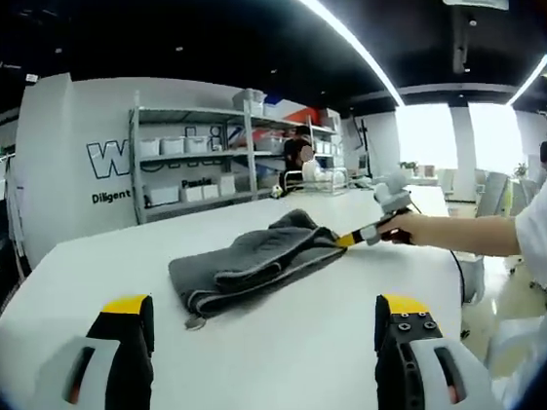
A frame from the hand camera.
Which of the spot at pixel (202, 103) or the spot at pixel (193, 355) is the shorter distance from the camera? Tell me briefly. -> That's the spot at pixel (193, 355).
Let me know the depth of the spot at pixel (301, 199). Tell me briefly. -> I'd say 1.34 meters.
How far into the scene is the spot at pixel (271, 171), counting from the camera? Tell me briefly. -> I'd estimate 3.77 meters.
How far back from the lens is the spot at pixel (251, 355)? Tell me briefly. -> Maybe 0.17 meters.
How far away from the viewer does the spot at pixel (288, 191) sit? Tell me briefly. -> 1.60 meters, roughly.
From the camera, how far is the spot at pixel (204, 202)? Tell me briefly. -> 2.47 meters, roughly.
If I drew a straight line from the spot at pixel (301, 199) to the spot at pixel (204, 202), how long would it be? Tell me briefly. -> It's about 1.53 meters.
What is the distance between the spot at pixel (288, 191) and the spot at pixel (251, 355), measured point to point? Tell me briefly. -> 1.46 meters
